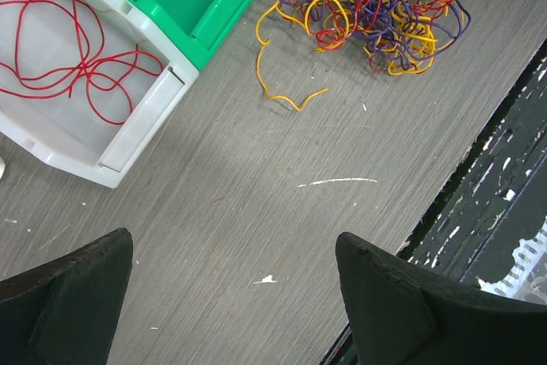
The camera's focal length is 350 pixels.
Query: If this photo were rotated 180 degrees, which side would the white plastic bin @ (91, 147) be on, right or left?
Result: right
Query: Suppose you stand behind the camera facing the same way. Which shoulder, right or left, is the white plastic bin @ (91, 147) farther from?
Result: right
